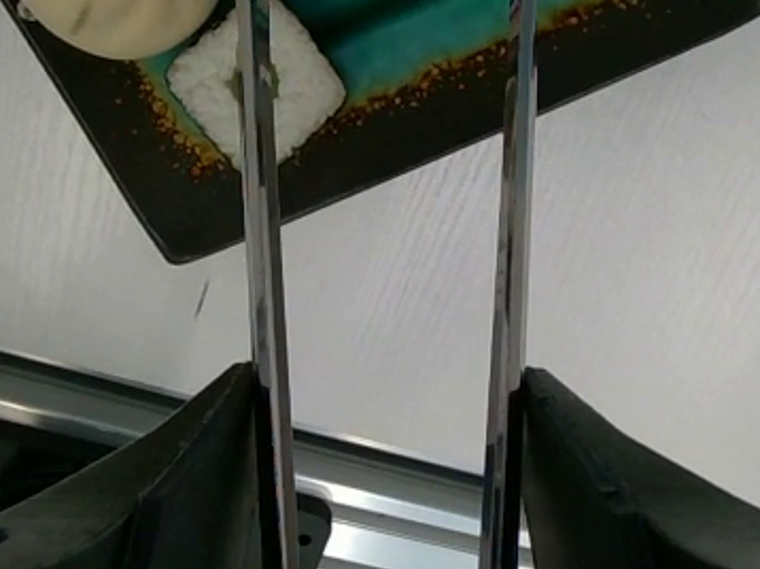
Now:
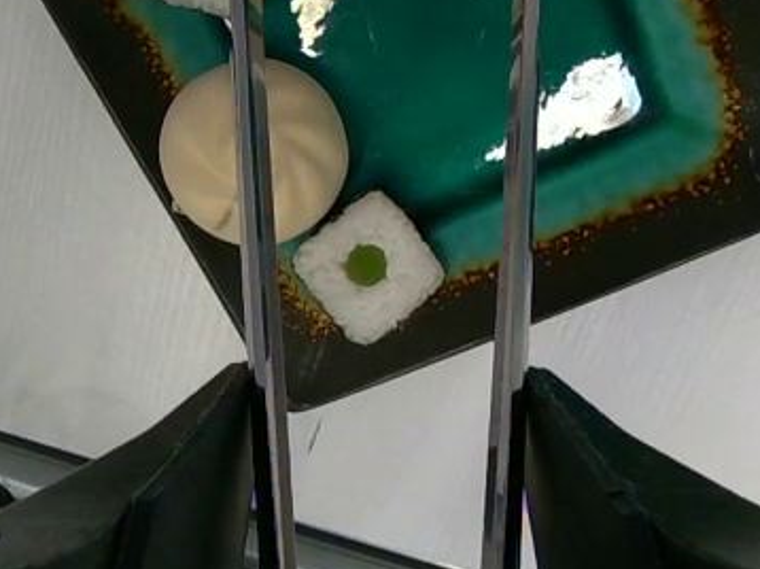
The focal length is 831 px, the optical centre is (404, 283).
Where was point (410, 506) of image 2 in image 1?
[311, 372]
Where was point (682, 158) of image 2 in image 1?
out of view
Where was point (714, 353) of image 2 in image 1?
[635, 195]
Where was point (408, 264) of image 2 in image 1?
[303, 80]
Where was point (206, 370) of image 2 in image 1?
[75, 223]
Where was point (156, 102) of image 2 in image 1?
out of view
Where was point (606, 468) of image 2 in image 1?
on the gripper
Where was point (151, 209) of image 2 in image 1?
out of view
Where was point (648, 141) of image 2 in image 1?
out of view
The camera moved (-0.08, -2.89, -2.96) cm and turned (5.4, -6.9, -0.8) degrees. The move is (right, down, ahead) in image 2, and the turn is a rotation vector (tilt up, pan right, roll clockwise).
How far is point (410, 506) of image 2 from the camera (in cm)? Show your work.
Same point in image 1: (311, 372)
Lens distortion: small
Without the rotation = (311, 372) rotated by (-5.4, 6.9, 0.8) degrees = (409, 451)
Shift in y = 451 - 506 = -55 px
Pixels from centre = 451 - 283 = 168 px
Depth = (focal length * move down - pixels from centre * move ahead) / shift = (831 * (-2.89) - 168 * (-2.96)) / (-55) = (-2401.59 - (-497.28)) / (-55) = -1904.31 / (-55) = 34.6 cm
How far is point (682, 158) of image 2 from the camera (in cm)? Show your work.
Same point in image 1: out of view, so can't triangulate
Depth by eye ~ 27.2 cm
